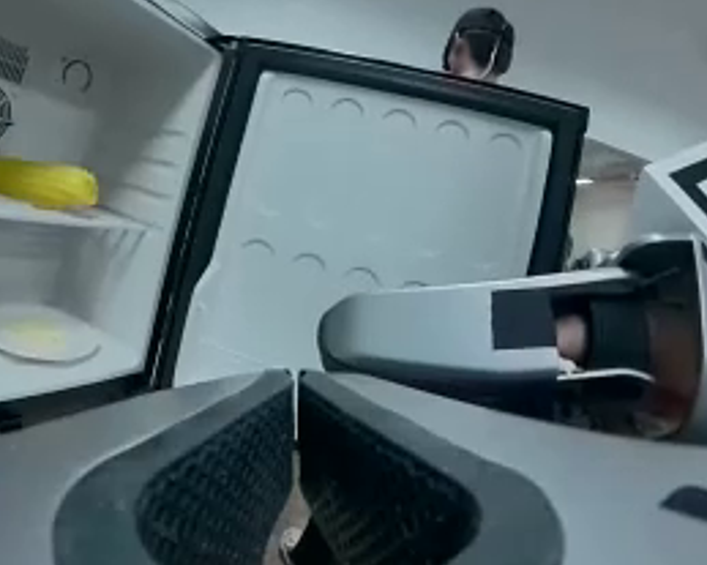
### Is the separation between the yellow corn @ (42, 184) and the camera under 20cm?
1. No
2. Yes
1

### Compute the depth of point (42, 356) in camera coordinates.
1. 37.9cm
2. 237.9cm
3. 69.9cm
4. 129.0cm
1

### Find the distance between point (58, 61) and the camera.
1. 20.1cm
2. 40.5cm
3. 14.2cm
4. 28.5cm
2

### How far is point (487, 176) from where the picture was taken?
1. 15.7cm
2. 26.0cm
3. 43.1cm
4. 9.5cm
3

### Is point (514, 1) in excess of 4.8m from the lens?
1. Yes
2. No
2

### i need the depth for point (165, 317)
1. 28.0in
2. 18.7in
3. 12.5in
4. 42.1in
2

